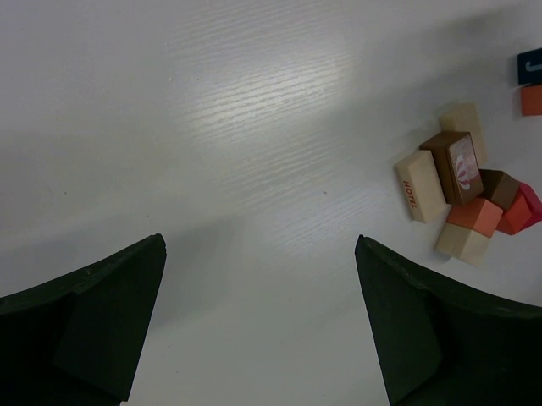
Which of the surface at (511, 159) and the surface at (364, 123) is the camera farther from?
The surface at (511, 159).
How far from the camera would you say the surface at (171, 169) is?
22.0 cm.
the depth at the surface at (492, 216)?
30.5 cm.
